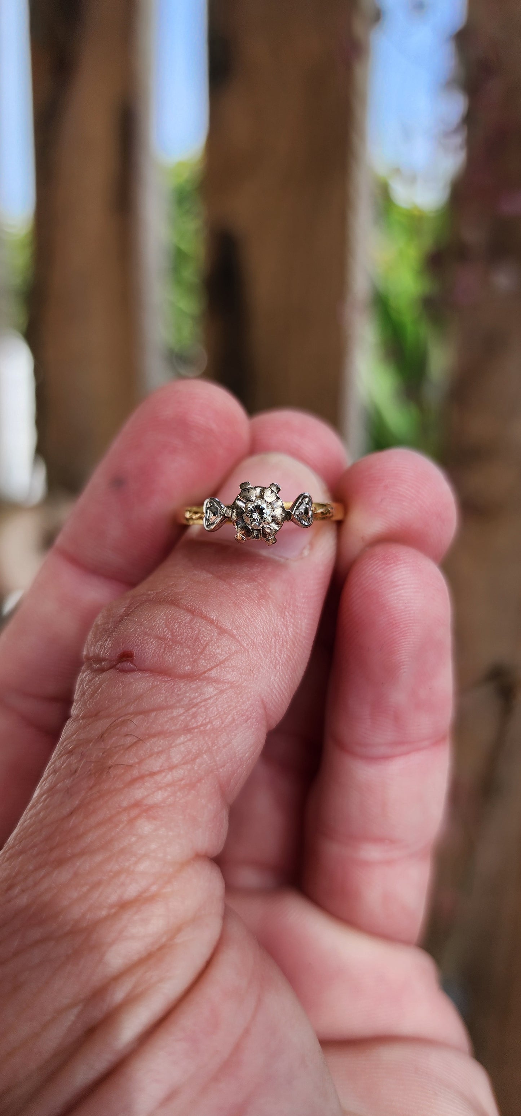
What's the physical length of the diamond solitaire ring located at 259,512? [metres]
0.018 metres.
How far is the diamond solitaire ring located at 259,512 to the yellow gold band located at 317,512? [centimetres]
0.8 centimetres.
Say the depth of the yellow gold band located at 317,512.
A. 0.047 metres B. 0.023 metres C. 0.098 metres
C. 0.098 metres
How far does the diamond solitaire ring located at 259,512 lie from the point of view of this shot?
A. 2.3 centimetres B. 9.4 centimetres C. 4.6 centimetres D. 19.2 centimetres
B. 9.4 centimetres
